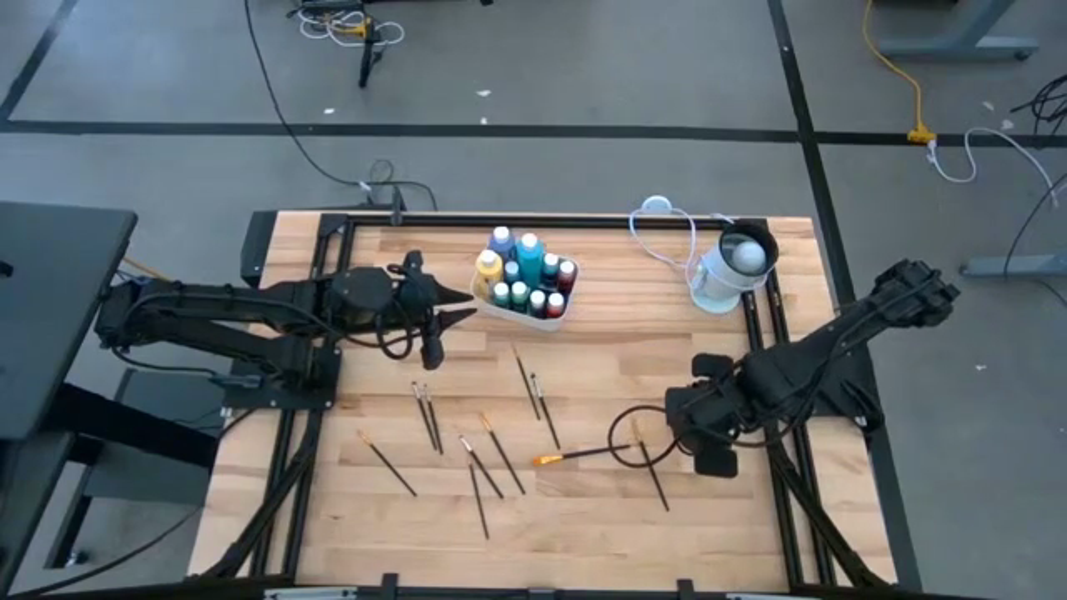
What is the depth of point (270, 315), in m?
0.70
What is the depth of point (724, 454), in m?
0.78
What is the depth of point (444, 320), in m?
0.78
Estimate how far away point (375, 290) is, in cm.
68.4
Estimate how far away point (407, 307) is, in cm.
74.5
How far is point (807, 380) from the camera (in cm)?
63.4
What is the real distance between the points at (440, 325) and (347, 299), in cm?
15.8
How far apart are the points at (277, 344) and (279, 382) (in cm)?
7.1
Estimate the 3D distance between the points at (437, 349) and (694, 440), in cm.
37.0
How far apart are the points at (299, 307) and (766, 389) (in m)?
0.61
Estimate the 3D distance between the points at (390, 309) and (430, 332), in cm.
6.7
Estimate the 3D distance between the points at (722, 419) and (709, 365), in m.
0.16
